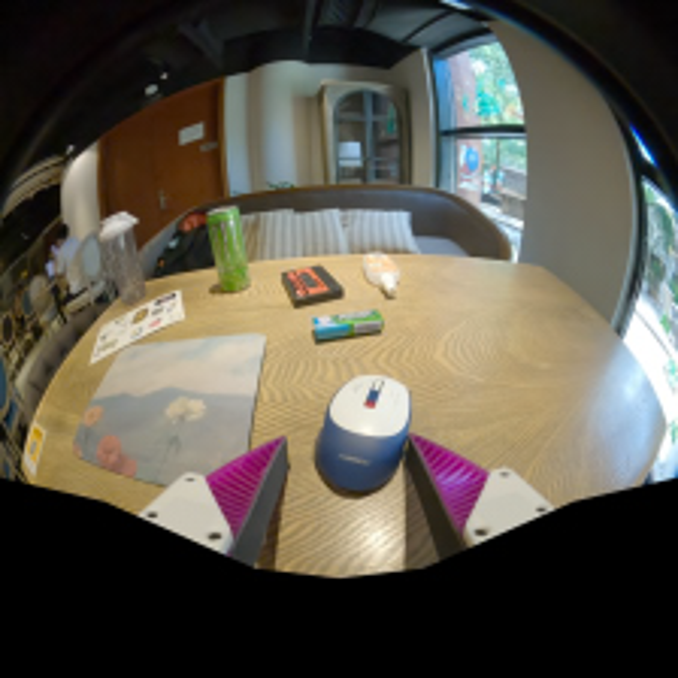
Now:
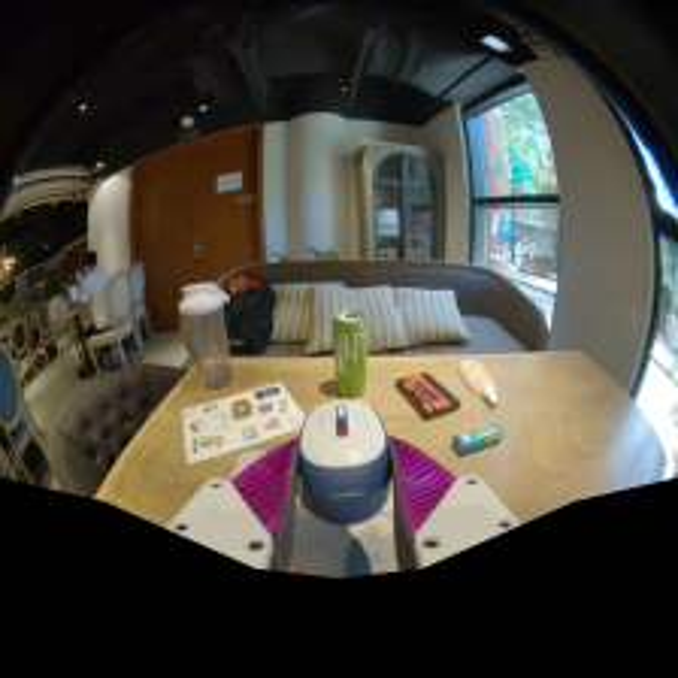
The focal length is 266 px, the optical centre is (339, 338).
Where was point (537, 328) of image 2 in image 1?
[498, 248]
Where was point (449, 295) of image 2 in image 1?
[402, 215]
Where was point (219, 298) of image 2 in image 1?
[127, 222]
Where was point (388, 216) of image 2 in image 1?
[351, 149]
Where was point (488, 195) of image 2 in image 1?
[455, 126]
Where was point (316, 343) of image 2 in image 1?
hidden
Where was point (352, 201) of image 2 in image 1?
[314, 137]
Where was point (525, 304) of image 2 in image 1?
[485, 224]
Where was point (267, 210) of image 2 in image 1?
[229, 153]
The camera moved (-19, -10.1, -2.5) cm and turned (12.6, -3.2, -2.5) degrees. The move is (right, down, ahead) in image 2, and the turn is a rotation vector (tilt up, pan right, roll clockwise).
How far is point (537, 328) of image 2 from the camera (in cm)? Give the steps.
In image 1: (498, 248)
Lens distortion: too large to triangulate
Estimated depth ~ 102.9 cm
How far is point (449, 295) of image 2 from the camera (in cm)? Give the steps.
In image 1: (402, 215)
Lens distortion: too large to triangulate
Estimated depth ~ 139.2 cm
